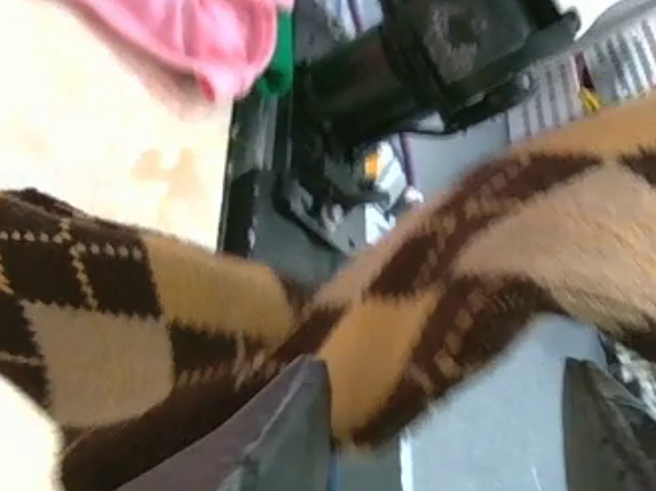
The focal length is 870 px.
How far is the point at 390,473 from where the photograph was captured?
0.424 m

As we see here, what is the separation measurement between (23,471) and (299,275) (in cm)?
19.5

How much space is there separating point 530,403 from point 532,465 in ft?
0.191

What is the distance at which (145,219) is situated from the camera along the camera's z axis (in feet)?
1.199

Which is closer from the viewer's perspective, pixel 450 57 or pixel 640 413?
pixel 640 413

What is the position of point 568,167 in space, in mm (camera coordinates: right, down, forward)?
(42, -14, 146)

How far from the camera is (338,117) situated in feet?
1.623

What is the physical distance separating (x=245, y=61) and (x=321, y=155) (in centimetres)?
7.8

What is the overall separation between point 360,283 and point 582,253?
4.4 centimetres

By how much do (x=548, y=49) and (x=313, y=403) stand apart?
0.354m

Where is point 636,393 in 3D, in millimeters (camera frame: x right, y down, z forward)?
(299, 144, 804)

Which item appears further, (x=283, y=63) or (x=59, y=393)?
(x=283, y=63)

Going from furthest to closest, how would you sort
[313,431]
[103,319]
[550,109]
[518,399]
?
[550,109]
[518,399]
[103,319]
[313,431]

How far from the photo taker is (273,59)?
473 millimetres

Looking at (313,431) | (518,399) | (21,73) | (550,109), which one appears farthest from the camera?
(550,109)

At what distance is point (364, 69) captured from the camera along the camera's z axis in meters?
0.480

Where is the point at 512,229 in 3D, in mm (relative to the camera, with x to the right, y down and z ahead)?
(31, -3, 140)

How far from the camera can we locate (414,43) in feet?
1.482

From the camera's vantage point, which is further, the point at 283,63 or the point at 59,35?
the point at 283,63

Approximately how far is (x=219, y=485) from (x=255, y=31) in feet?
1.257

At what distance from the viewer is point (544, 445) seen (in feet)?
2.059

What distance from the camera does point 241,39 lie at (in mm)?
440

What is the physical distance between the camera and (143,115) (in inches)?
15.40
